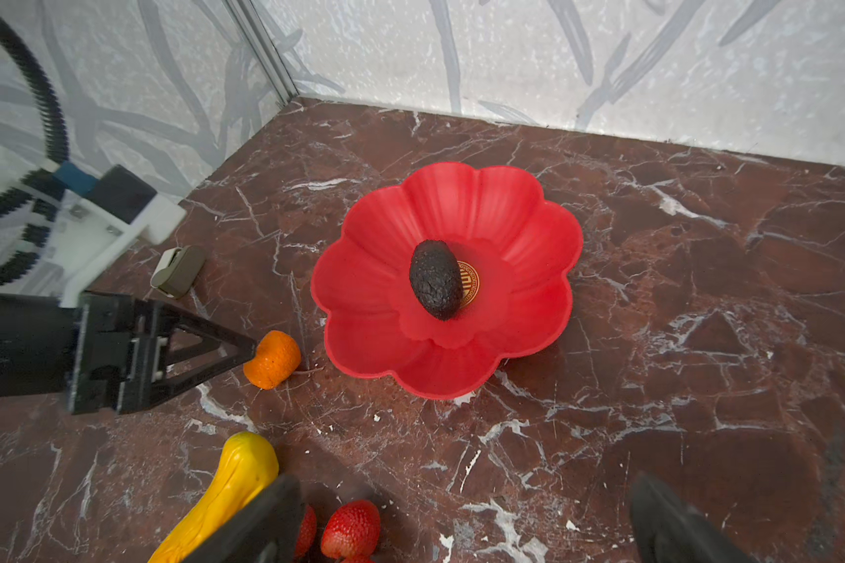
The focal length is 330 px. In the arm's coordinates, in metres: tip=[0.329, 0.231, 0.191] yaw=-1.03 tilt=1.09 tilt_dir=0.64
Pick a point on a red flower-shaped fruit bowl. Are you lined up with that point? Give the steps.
Red flower-shaped fruit bowl: pixel (512, 237)
Going straight down, the gripper lands at: (503, 524)
Gap right in the image ≈ 0.029 m
Gap up in the image ≈ 0.243 m
Image right, in the arm's axes = (cos(yaw), sin(yaw)) = (cos(-1.03), sin(-1.03)) = (0.515, -0.857)
Image up, in the arm's axes = (-sin(yaw), cos(yaw)) = (0.857, 0.515)
Move = gap right × image right + gap up × image up = 0.029 × (0.515, -0.857) + 0.243 × (0.857, 0.515) = (0.223, 0.100) m
Goal = tip + move = (0.329, 0.231) + (0.223, 0.100) = (0.552, 0.331) m
Length of the move = √(0.223² + 0.100²) = 0.244 m
Lined up (within 0.02 m)? 0.244 ≥ 0.02, so no
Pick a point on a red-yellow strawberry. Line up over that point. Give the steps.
Red-yellow strawberry: pixel (351, 536)
Going straight down, the gripper lands at: (503, 524)
Gap right in the image ≈ -0.101 m
Gap up in the image ≈ -0.006 m
Image right, in the arm's axes = (cos(yaw), sin(yaw)) = (cos(-1.03), sin(-1.03)) = (0.515, -0.857)
Image up, in the arm's axes = (-sin(yaw), cos(yaw)) = (0.857, 0.515)
Move = gap right × image right + gap up × image up = -0.101 × (0.515, -0.857) + (-0.006) × (0.857, 0.515) = (-0.057, 0.083) m
Goal = tip + move = (0.329, 0.231) + (-0.057, 0.083) = (0.272, 0.314) m
Length of the move = √((-0.057)² + 0.083²) = 0.101 m
Lined up to begin with (within 0.02 m)? 0.101 ≥ 0.02, so no
